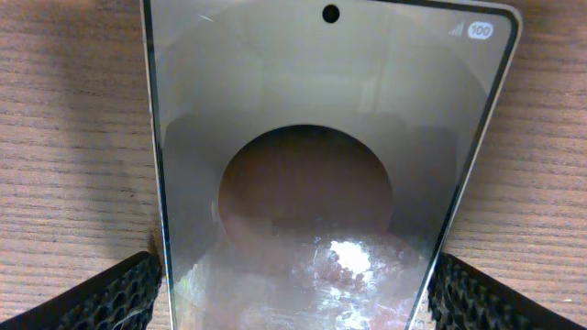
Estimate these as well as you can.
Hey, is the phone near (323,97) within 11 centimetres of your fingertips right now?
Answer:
yes
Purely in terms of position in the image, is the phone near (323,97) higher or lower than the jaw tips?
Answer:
higher
